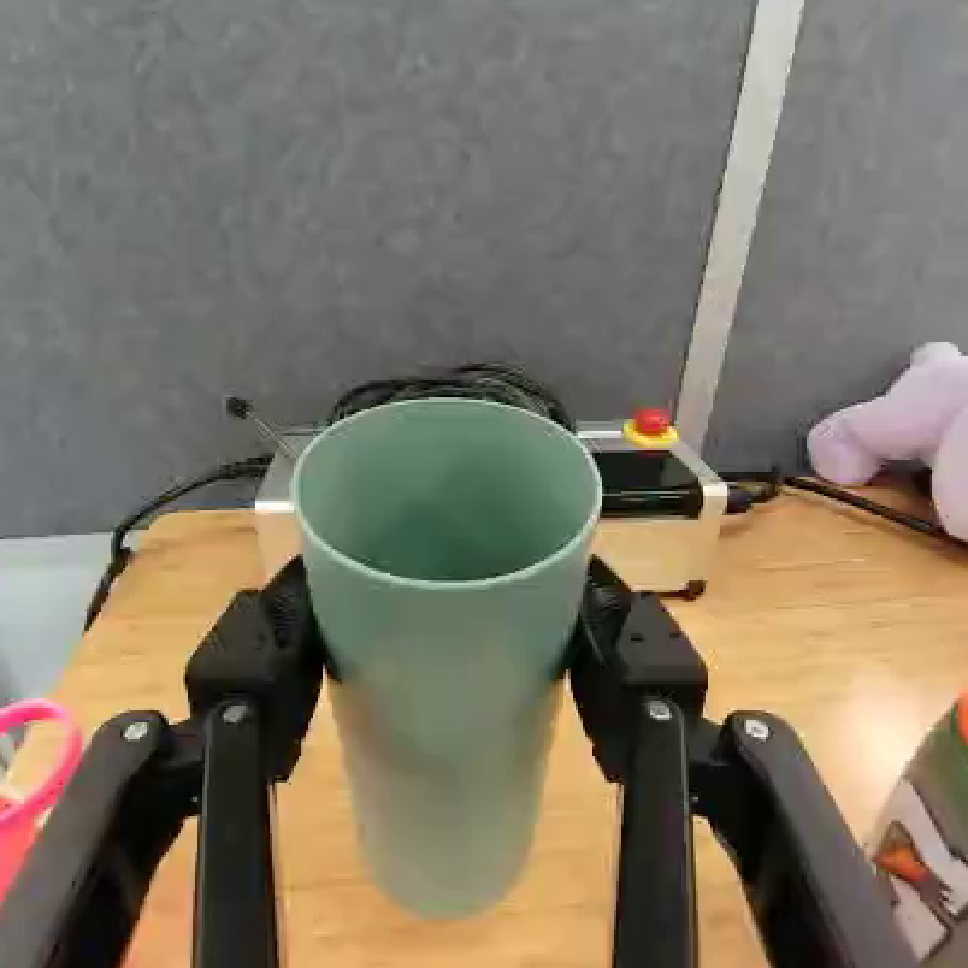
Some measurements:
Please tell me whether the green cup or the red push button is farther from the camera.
The red push button

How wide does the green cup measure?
Approx. 0.061 m

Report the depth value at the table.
Approx. 0.420 m

